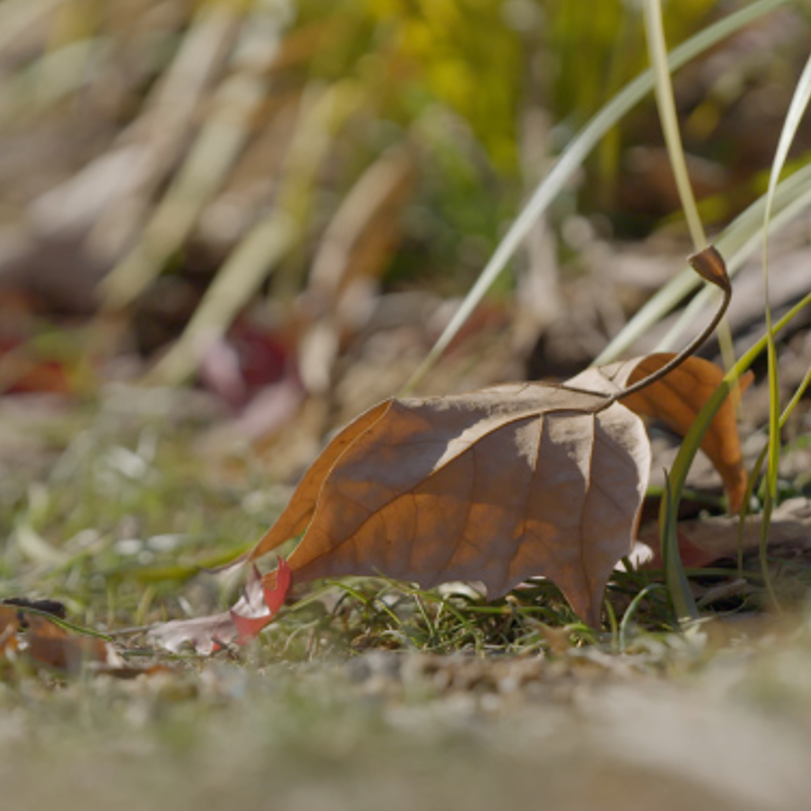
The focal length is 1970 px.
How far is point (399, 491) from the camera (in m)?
0.381
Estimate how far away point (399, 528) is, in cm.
38.2
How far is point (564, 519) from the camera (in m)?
0.377
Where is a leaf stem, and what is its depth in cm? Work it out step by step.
Location: (708, 274)
Edges: (601, 409), (726, 272)
Size in the image = sqrt((726 - 601)**2 + (409 - 272)**2) = 185 px
Real size ~ 3.3 cm
Distance = focal length * real size / size in the image = 1970 * 3.3 / 185 = 35.1 cm
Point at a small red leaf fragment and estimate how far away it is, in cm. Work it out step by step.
Location: (231, 620)
Edges: (164, 648), (291, 584)
Size in the image = sqrt((291 - 164)**2 + (648 - 584)**2) = 142 px
Real size ~ 2.8 cm
Distance = focal length * real size / size in the image = 1970 * 2.8 / 142 = 38.8 cm
